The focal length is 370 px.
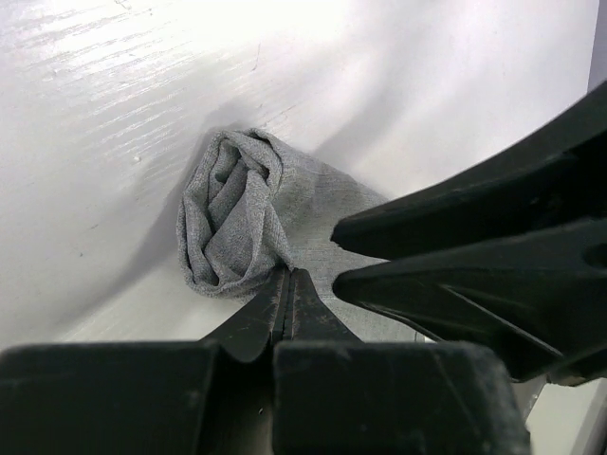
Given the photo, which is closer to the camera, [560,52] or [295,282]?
[295,282]

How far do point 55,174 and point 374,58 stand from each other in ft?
0.590

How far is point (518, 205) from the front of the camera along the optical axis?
0.437ft

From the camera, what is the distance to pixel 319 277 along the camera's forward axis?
214 mm

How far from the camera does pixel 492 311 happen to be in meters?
0.123

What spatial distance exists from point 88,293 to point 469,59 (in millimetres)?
312

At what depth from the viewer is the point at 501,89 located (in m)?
0.352

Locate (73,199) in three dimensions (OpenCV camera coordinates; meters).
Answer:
(-0.084, -0.012, 0.133)

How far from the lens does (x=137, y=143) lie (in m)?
0.143

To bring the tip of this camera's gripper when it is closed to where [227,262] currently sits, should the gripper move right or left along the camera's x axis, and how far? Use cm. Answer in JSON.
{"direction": "left", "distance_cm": 2.7}

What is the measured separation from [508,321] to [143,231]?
0.468 feet

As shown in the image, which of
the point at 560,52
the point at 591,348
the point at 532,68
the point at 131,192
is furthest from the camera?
the point at 560,52

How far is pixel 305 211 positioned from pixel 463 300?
0.092 m

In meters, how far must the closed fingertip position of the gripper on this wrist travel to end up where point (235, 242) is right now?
0.026

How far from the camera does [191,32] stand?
0.146 metres

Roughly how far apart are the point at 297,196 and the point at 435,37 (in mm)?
173

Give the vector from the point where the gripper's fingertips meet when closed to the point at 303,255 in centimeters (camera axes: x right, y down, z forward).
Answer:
(0.4, -0.4, 5.1)

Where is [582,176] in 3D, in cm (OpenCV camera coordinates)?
(9.4, -1.9, 12.5)

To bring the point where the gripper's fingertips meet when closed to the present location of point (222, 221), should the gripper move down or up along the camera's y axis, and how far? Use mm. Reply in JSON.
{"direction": "up", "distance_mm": 21}

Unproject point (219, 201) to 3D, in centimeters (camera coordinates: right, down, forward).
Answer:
(-3.7, -1.4, 16.0)

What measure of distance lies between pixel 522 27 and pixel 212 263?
14.77 inches

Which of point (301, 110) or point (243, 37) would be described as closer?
point (243, 37)

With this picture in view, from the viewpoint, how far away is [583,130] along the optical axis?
118 mm

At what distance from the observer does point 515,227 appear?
142 mm

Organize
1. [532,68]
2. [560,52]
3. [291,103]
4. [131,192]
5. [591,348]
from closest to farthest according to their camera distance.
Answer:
1. [591,348]
2. [131,192]
3. [291,103]
4. [532,68]
5. [560,52]

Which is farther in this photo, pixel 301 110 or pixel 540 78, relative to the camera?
pixel 540 78

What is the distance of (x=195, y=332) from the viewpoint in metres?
0.184
